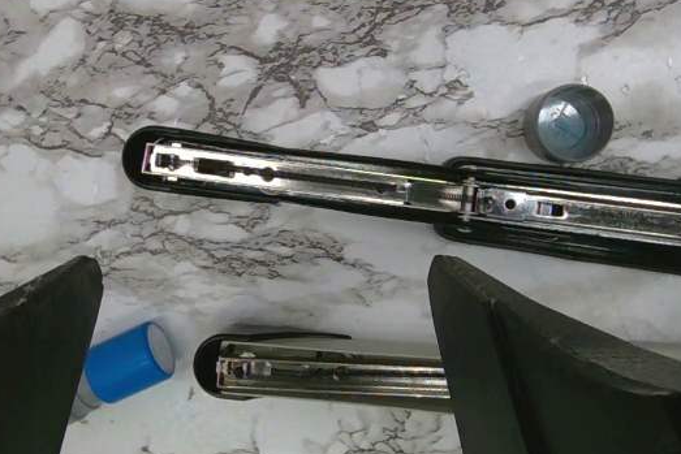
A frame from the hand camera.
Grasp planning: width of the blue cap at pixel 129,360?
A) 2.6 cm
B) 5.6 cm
A
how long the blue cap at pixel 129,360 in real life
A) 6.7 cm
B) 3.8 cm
B
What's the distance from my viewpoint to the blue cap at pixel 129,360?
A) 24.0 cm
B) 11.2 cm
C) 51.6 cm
A
